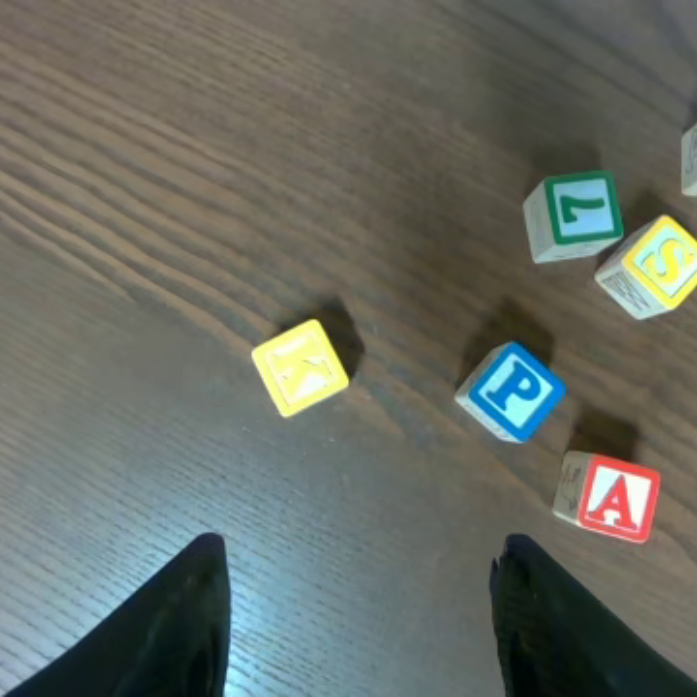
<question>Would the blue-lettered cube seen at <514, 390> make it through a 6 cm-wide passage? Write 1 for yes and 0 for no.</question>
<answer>1</answer>
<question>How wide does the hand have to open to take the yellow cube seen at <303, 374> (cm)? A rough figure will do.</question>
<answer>The yellow cube seen at <303, 374>: about 3 cm.</answer>
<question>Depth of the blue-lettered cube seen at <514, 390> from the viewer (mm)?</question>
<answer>Around 252 mm.</answer>
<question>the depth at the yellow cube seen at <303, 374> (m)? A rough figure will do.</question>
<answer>The yellow cube seen at <303, 374> sits about 0.25 m away.</answer>
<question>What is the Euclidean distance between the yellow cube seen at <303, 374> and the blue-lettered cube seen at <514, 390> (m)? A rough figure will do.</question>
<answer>Around 0.08 m.</answer>
